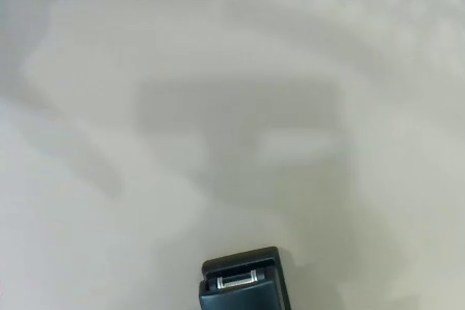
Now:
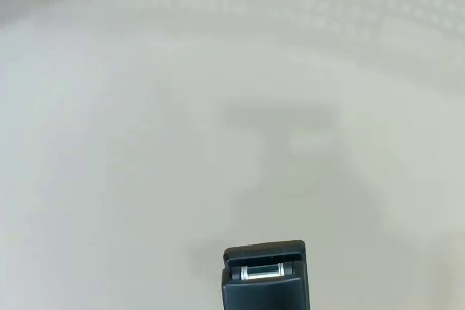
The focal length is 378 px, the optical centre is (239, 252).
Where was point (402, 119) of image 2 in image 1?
[433, 201]
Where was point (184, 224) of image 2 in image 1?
[40, 307]
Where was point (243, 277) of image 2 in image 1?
moved
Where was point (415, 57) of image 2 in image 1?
out of view
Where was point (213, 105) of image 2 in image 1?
[99, 118]
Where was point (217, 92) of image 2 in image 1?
[110, 94]
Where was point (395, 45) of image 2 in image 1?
[452, 68]
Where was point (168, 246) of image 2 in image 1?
out of view
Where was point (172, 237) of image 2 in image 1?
out of view
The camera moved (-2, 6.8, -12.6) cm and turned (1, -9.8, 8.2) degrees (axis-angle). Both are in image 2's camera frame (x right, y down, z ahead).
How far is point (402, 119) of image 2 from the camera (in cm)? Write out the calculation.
In image 1: (433, 201)
Lens distortion: too large to triangulate
Depth: about 25.6 cm
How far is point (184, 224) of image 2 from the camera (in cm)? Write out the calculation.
In image 1: (40, 307)
Lens distortion: too large to triangulate
Depth: about 31.6 cm
